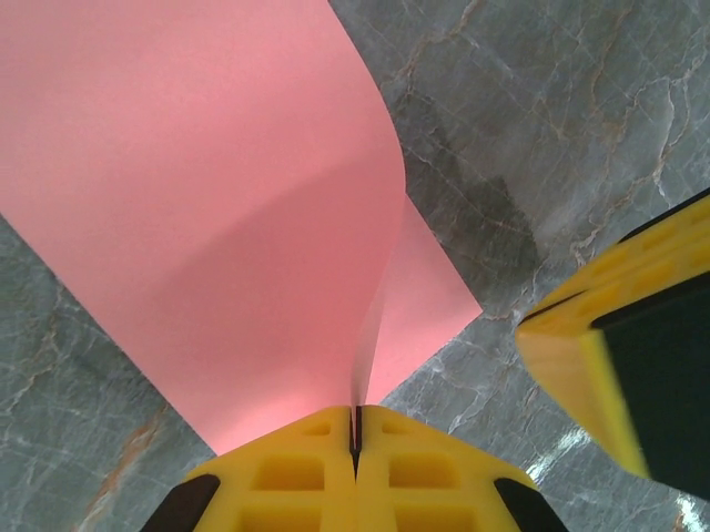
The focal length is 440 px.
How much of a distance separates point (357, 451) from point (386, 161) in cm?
9.3

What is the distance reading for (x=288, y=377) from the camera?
0.437ft

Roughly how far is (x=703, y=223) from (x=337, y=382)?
0.102m

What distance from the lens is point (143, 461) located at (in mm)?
122

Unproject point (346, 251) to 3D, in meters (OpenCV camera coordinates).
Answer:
(-0.001, -0.005, 0.136)

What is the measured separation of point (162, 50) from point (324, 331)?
92 mm

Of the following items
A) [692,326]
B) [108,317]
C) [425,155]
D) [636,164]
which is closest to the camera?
[692,326]

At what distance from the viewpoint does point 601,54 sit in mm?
160

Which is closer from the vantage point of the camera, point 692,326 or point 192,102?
point 692,326

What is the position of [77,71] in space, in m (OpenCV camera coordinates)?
(-0.071, -0.051, 0.113)

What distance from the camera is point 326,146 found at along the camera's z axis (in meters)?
0.133

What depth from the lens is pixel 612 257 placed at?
0.112 m

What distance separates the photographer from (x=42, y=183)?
0.112 meters

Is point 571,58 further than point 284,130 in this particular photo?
Yes

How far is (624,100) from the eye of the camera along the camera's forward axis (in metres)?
0.164

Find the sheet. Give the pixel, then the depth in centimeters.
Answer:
(221, 190), 12.5 centimeters

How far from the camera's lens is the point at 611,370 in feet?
0.277

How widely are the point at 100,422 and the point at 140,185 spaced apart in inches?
2.60
